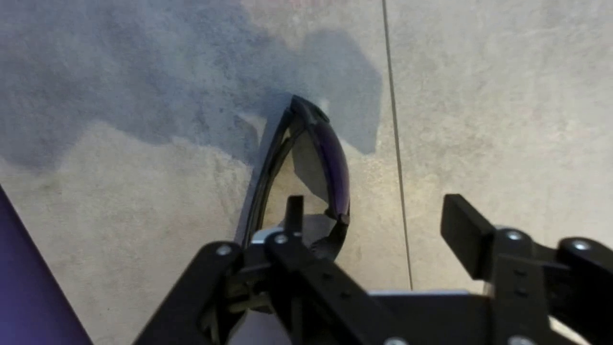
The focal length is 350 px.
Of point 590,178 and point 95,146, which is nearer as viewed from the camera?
point 95,146

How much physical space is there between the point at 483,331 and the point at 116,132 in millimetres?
192

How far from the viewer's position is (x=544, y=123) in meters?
0.218

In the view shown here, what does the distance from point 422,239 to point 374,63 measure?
0.400 feet

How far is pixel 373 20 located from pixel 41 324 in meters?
0.282

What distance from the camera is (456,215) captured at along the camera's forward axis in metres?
0.149

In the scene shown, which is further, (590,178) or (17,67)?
(590,178)

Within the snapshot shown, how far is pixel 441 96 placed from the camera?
20.4 centimetres

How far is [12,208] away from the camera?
0.204m

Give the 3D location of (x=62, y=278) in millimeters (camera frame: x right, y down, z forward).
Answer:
(-154, 65, 220)

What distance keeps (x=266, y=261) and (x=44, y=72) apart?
156 millimetres

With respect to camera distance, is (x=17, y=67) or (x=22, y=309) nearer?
(x=17, y=67)

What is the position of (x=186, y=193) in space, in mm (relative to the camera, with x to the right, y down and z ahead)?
(-72, 11, 209)

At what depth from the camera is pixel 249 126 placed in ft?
0.651

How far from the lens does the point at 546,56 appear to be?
0.203 meters

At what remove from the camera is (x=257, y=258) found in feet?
0.386

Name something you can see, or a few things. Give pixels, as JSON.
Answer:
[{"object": "glasses", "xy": [337, 168]}]

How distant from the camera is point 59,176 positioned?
197 millimetres
